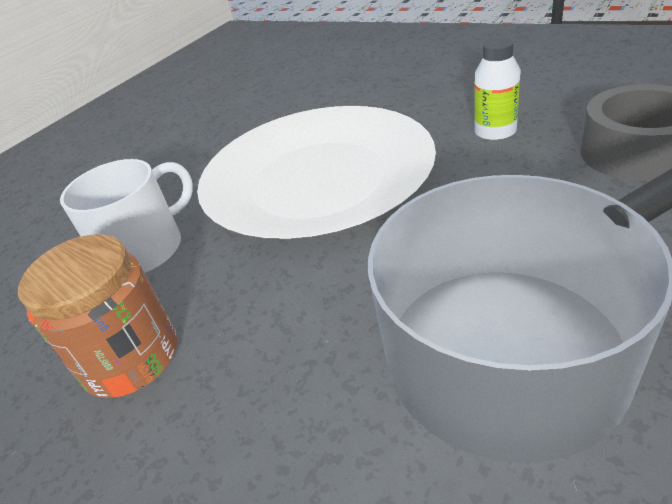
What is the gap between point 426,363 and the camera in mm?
292

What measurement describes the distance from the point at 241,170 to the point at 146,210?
0.156 m

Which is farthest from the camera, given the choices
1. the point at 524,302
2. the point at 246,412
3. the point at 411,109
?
the point at 411,109

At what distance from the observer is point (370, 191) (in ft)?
1.822

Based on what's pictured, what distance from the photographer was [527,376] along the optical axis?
26.2 centimetres

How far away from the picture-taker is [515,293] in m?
0.417

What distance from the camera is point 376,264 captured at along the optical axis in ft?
1.143

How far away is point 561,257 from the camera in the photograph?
1.313ft

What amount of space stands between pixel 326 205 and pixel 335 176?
5.4 centimetres

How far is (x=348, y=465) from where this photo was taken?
33.6 cm

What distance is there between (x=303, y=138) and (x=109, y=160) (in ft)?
0.930

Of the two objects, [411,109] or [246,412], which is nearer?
[246,412]

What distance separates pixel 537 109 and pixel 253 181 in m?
0.346

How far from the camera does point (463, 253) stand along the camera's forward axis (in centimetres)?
42.5

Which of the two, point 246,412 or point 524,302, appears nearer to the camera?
point 246,412

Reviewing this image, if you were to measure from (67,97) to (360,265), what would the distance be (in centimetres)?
68.4

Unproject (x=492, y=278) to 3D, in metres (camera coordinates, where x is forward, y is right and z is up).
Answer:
(0.433, 0.127, -0.021)

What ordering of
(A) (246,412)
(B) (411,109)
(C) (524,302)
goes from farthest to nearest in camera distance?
(B) (411,109)
(C) (524,302)
(A) (246,412)

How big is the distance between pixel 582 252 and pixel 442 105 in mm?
355

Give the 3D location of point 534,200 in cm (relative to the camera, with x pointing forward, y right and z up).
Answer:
(38.4, 14.2, 3.7)

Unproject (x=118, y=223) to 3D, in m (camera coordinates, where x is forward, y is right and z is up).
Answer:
(0.480, -0.201, 0.026)

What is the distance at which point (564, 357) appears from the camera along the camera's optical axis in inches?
14.43
